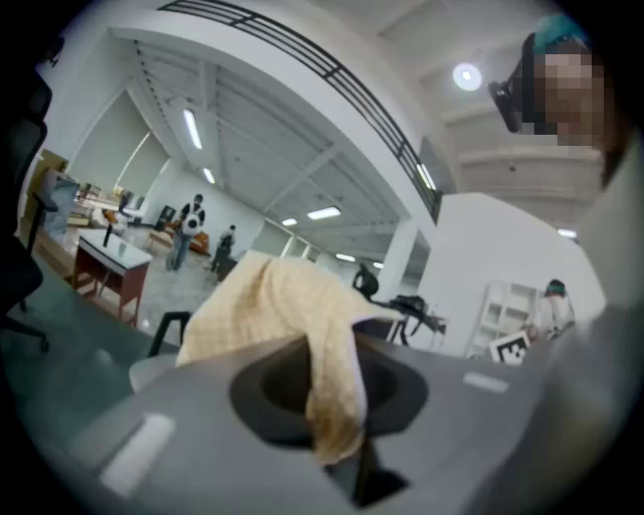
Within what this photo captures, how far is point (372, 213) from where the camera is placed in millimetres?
3018

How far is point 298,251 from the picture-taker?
6.17 metres

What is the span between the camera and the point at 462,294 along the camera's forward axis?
6.341 feet

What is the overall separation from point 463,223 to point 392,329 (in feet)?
8.63

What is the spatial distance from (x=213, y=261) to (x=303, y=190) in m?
3.15

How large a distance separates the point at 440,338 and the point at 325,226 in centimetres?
418.6

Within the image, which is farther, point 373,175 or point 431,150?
point 431,150

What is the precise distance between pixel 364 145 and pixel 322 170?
3.622 feet

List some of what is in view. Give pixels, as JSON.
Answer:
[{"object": "clothing", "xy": [293, 312]}]

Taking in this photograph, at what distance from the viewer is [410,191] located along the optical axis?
6.417ft

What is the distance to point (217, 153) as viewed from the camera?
278.0 cm

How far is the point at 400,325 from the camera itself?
4.049ft

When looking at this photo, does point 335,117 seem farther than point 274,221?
No

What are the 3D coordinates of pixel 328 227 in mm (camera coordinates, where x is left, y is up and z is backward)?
(-164, 940, -4765)

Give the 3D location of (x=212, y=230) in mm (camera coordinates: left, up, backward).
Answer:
(3890, 934, -4623)

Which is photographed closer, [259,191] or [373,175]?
[373,175]

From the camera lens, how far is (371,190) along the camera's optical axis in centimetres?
232.8

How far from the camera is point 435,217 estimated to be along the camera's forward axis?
9.184 ft
